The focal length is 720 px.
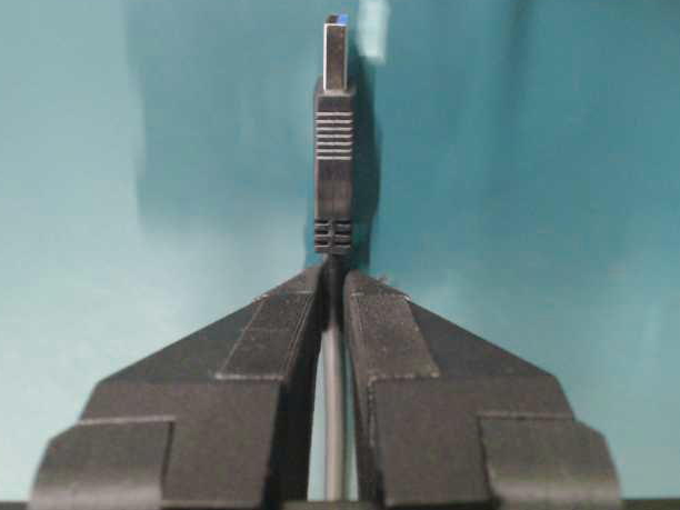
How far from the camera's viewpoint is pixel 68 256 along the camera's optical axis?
0.169 m

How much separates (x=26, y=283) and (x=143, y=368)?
0.295ft

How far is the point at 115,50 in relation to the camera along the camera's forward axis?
147mm

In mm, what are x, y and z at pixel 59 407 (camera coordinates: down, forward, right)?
(38, 181, -71)

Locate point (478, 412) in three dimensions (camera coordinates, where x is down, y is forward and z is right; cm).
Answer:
(1.9, 8.5, 1.6)

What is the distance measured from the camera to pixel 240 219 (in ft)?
0.535

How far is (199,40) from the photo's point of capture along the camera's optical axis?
0.480ft

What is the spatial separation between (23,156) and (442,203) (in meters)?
0.093

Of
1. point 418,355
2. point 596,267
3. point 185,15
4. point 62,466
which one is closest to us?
point 62,466

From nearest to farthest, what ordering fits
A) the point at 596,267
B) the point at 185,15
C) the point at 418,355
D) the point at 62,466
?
the point at 62,466 → the point at 418,355 → the point at 185,15 → the point at 596,267

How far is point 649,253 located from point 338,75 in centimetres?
8.3

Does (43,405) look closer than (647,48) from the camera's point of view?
No

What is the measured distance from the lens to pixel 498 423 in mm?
82

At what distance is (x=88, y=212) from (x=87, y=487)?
0.323 feet

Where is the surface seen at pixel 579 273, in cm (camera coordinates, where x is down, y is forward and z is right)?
(0.4, 16.8, 5.5)

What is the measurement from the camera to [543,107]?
0.497ft

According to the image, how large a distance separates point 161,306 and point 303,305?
57 millimetres

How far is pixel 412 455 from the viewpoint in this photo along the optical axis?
0.080m

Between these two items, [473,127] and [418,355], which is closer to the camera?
[418,355]

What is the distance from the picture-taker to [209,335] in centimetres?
11.0

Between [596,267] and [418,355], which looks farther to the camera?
[596,267]

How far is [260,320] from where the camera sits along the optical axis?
0.118 meters

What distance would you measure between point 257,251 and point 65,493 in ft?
0.309
